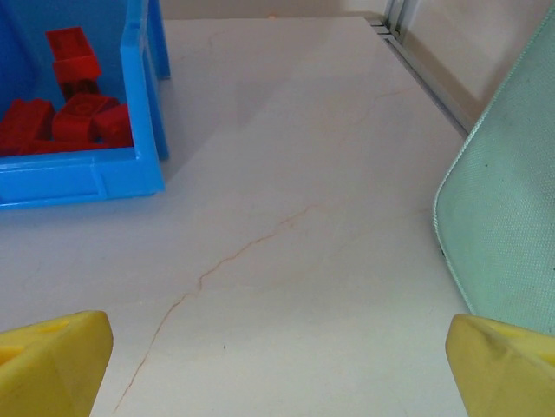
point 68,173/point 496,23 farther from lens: point 496,23
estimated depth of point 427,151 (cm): 33.1
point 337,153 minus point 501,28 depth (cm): -7.9
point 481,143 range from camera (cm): 21.0
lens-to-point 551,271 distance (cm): 16.8
